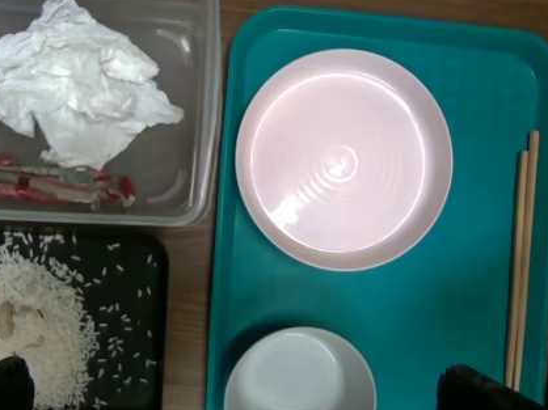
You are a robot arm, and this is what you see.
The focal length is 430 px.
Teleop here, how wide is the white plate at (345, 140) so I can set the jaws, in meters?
0.186
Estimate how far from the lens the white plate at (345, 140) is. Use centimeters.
37.7
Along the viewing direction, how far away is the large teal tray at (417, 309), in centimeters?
38.8
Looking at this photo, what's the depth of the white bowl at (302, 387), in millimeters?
376
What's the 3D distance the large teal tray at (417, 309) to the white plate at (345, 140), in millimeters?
167
